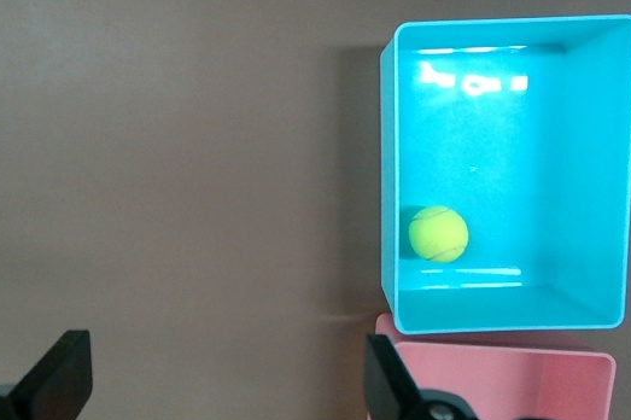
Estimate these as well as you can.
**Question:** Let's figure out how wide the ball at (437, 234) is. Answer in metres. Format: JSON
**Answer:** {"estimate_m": 0.066}

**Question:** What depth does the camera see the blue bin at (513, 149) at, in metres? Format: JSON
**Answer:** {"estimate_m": 0.560}

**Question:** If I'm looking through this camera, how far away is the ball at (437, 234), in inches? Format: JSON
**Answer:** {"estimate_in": 20.8}

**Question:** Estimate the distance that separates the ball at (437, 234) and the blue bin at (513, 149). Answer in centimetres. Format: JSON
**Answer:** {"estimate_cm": 14.7}

